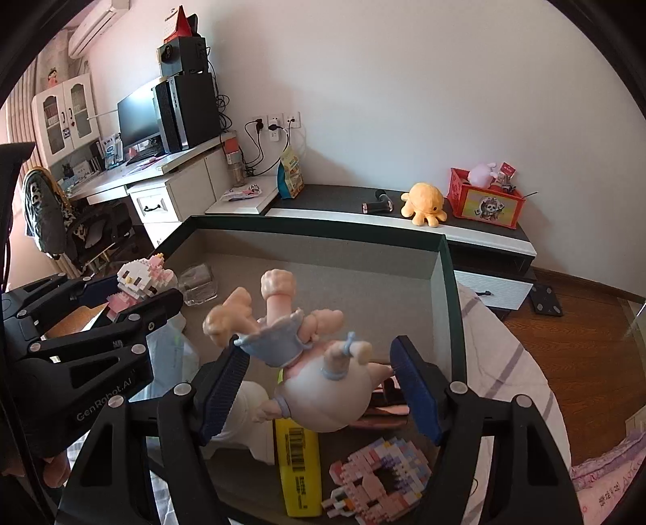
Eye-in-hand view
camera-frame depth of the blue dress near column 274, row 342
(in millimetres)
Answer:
98 millimeters
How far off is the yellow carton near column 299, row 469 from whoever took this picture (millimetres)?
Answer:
114 millimeters
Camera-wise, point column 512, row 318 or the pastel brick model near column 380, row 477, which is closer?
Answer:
the pastel brick model near column 380, row 477
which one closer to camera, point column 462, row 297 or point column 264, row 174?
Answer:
point column 462, row 297
